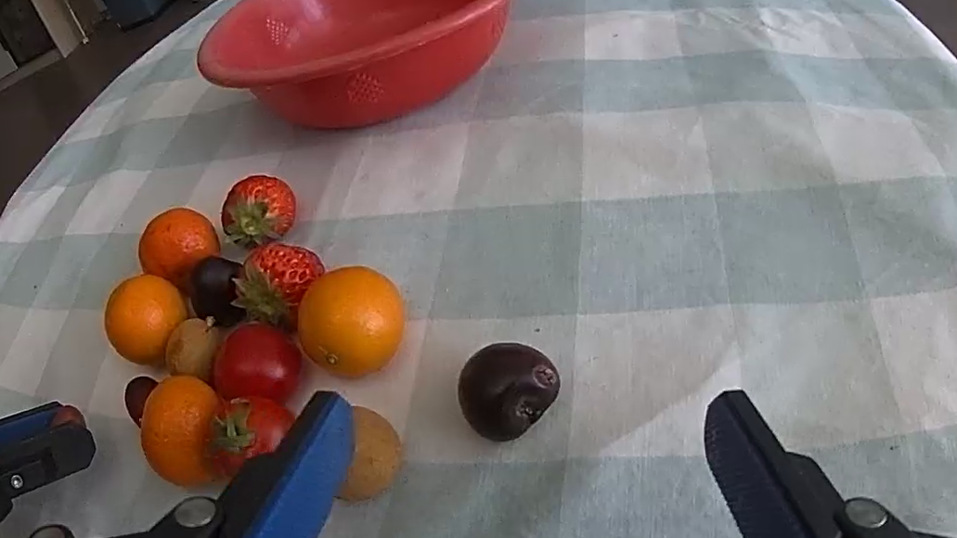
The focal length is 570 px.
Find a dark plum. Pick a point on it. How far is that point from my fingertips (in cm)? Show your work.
Where the fingertips would meet: pixel (531, 406), depth ≈ 12.9 cm
Dark plum: pixel (508, 390), depth ≈ 15.7 cm
Forward = object depth - fingertip depth = 15.7 - 12.9 = 2.8 cm
Right of the fingertips ≈ -0.6 cm
Down from the fingertips ≈ 0.3 cm
Distance = √(forward² + right² + down²) = √(2.8² + (-0.6)² + 0.3²) = 2.9 cm
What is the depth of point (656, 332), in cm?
18.3
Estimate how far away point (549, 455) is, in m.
0.161
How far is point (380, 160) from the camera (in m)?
0.264
